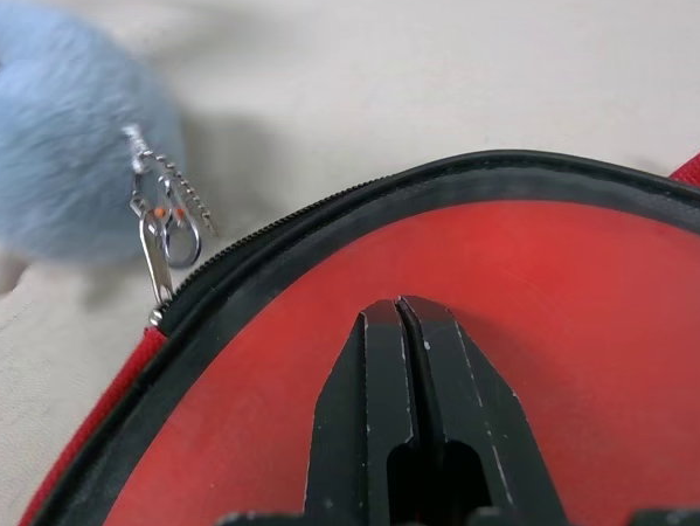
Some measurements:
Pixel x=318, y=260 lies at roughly 11.6 centimeters from the camera.
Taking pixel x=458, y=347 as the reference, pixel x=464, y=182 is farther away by 5.0 centimeters.
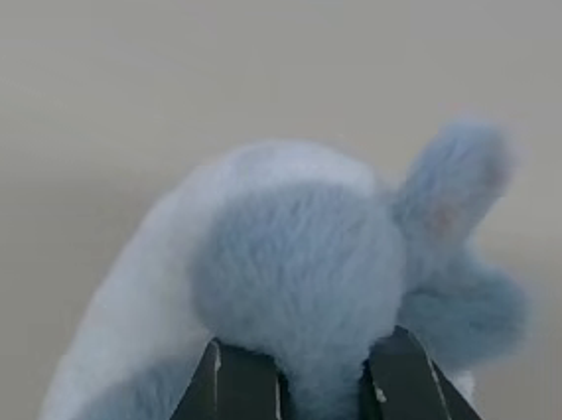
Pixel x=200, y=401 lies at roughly 7.2 centimeters from the camera.
